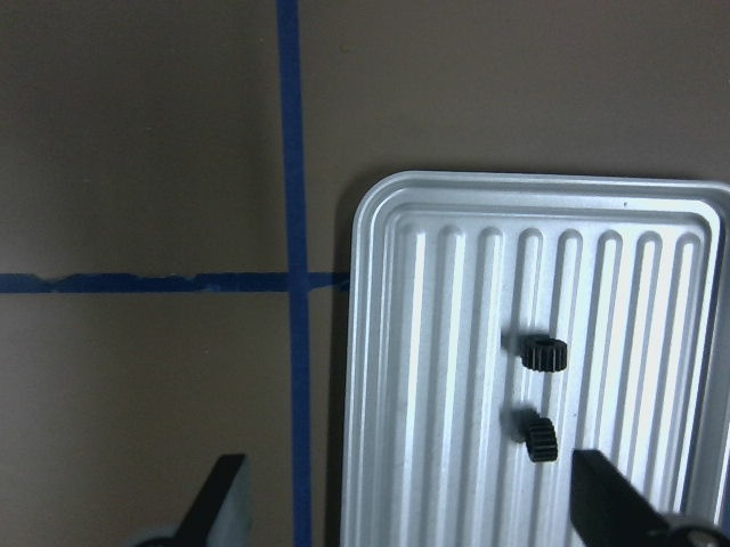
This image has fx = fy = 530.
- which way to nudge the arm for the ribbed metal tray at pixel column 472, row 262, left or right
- right
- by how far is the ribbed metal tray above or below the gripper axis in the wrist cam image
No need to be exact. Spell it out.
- up: five centimetres
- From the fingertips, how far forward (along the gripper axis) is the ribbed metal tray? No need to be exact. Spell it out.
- twelve centimetres
